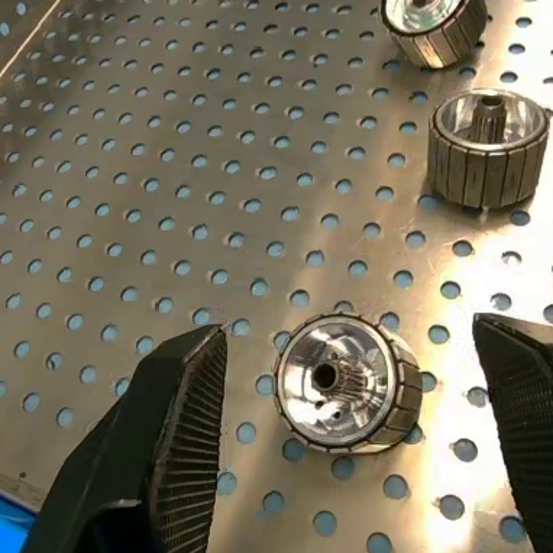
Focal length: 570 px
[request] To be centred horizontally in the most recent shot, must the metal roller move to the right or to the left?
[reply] left
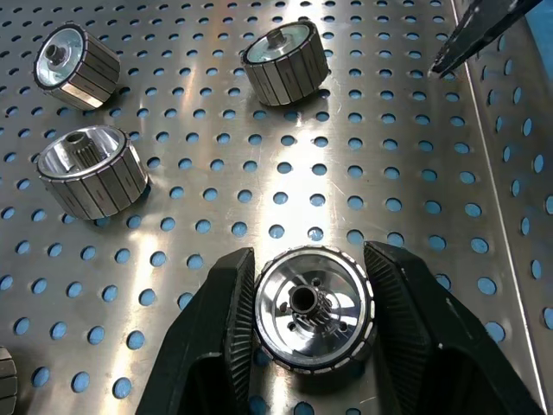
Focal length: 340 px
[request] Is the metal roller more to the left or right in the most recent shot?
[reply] left
